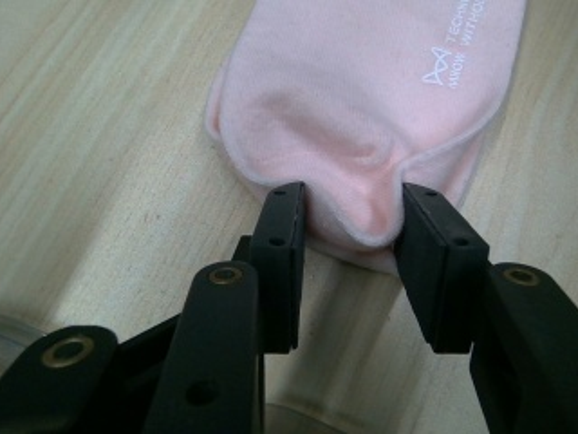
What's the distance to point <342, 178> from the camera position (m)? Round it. ~0.10 meters
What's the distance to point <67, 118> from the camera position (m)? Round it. ~0.12 meters
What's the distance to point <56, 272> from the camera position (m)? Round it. ~0.11 meters
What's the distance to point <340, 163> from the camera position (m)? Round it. ~0.10 meters
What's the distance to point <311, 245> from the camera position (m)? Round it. ~0.11 meters
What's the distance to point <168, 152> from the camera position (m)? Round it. ~0.12 meters
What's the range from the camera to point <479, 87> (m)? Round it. ~0.11 meters
